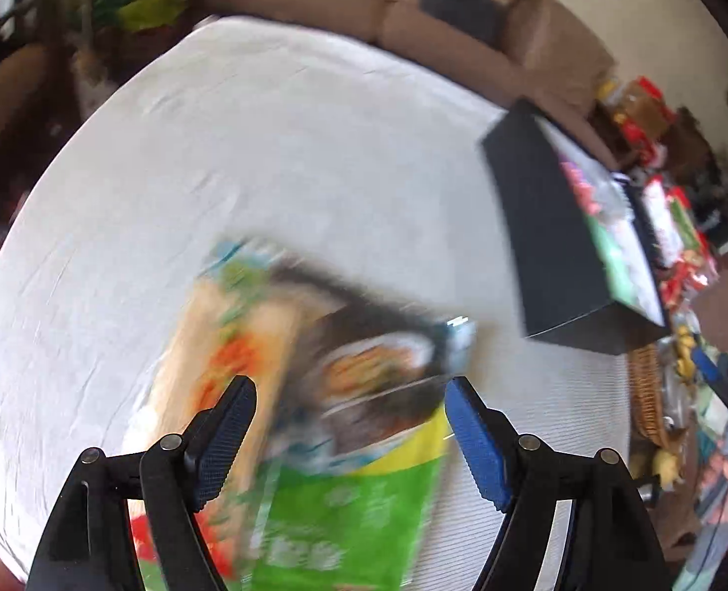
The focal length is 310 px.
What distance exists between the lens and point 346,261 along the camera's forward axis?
255 mm

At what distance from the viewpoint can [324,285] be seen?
0.237 meters

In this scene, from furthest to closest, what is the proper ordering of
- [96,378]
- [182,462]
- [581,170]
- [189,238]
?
[581,170] → [189,238] → [96,378] → [182,462]

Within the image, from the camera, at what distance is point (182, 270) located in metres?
0.201

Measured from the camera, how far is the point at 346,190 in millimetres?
288

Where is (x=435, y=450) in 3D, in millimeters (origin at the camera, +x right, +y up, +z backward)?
(56, -118, -209)

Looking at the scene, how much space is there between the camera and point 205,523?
0.134m

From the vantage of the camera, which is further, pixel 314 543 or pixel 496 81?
pixel 496 81

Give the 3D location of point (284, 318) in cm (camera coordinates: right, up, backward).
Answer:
(-5.5, -1.6, -20.6)

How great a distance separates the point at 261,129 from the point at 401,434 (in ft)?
1.045

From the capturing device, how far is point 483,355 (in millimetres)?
275

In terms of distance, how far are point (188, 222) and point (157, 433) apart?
0.164 meters

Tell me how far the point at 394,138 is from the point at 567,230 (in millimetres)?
233

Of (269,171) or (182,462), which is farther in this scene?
(269,171)

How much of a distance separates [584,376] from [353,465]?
1.123 ft

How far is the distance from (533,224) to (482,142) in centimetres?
19.8

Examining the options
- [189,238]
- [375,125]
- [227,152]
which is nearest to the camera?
[189,238]

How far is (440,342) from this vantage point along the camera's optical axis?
24.8 cm

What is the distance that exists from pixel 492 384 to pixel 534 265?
136 mm

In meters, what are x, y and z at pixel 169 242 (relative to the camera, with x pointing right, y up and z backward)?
(-0.152, 0.043, -0.204)

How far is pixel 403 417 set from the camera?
215mm

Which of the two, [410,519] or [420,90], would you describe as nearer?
[410,519]

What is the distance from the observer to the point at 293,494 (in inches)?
6.54
